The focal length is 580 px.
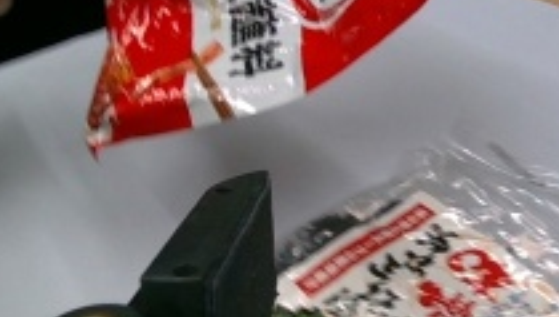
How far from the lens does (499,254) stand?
25.8 centimetres

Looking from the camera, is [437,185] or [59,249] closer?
[437,185]

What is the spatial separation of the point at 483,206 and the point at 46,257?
248 mm

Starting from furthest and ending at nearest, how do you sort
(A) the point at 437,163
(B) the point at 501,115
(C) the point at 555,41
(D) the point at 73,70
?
(D) the point at 73,70
(C) the point at 555,41
(B) the point at 501,115
(A) the point at 437,163

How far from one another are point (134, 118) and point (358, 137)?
0.15 metres

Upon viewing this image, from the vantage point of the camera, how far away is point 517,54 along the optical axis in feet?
1.40

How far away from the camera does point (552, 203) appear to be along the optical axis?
11.51 inches

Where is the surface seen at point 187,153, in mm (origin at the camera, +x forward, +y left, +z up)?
(407, 60, 3)

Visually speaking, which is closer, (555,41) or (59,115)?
(555,41)

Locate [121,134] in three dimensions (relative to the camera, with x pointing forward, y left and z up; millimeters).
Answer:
(287, 73, 11)

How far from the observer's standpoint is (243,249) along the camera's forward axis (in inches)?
3.14

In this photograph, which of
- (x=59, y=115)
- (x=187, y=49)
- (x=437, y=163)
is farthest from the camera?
(x=59, y=115)

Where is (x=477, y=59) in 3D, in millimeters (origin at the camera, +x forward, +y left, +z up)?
(430, -153, 76)

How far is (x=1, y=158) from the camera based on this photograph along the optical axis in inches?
17.53

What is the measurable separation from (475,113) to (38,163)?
30.2 centimetres

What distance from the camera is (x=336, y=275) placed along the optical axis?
264mm

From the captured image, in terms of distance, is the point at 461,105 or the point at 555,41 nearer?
the point at 461,105

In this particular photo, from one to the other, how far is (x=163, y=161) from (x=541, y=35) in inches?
11.99

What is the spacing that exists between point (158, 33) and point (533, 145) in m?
0.23

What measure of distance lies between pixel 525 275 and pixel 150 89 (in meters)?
0.20

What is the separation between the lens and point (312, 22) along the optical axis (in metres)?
0.28

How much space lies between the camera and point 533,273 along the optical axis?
0.25 m

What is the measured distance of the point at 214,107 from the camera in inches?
10.93
